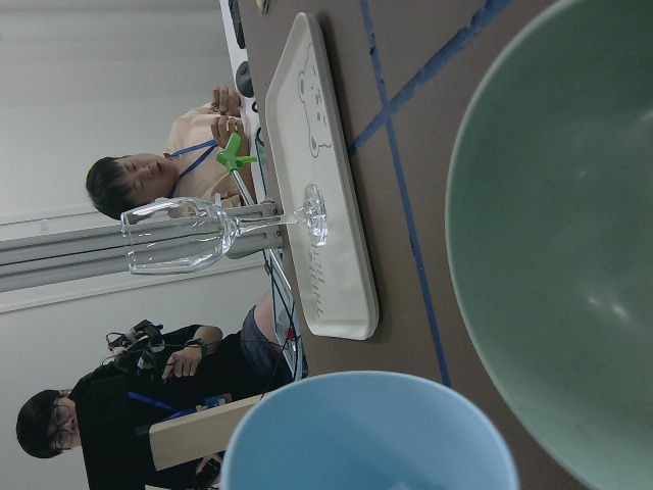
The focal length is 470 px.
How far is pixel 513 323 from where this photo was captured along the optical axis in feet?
0.584

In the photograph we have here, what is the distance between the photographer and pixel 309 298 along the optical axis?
59.8 centimetres

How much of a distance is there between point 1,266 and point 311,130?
42.9 cm

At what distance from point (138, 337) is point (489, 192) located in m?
1.286

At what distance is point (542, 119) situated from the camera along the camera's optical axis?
0.162m

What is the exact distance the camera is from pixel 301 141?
0.538 metres

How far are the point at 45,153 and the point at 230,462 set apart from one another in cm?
269.9

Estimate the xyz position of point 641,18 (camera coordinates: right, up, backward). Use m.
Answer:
(0.092, 0.067, -0.137)

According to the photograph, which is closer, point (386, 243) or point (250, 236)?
point (386, 243)

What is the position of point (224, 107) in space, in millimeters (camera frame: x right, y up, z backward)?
(-305, 419, -1419)

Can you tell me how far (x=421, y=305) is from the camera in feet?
1.114

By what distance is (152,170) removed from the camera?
1.534 meters

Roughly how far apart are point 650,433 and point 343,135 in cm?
32.6

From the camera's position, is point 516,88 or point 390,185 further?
point 390,185

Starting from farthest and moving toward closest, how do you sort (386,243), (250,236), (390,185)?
1. (250,236)
2. (386,243)
3. (390,185)

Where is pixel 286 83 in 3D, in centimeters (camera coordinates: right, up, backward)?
(-4.8, 19.3, -55.5)

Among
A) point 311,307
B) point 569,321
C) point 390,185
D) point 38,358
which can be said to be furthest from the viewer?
point 38,358

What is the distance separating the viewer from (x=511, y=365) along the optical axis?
0.564 feet

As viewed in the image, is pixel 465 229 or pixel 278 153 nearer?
pixel 465 229

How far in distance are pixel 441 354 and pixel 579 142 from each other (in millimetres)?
192

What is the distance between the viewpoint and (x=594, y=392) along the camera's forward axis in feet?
0.523

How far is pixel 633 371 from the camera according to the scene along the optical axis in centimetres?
16.0

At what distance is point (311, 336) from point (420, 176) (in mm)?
390
